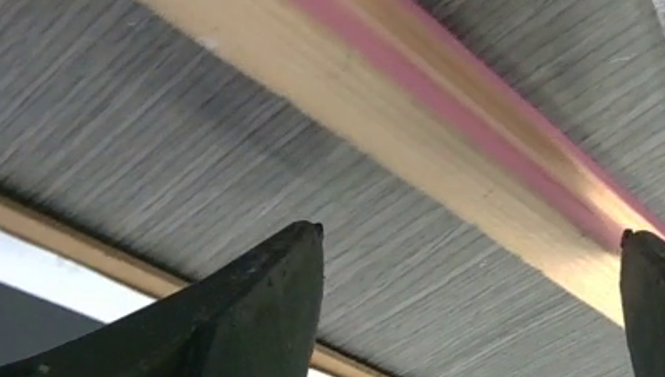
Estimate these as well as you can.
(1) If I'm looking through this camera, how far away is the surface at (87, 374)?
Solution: around 7.8 cm
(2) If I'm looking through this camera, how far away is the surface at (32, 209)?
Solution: around 16.7 cm
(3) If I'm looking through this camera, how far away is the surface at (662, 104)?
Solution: around 14.3 cm
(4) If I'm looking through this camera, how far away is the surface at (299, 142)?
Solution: around 15.2 cm
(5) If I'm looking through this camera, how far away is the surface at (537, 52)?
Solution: around 13.4 cm
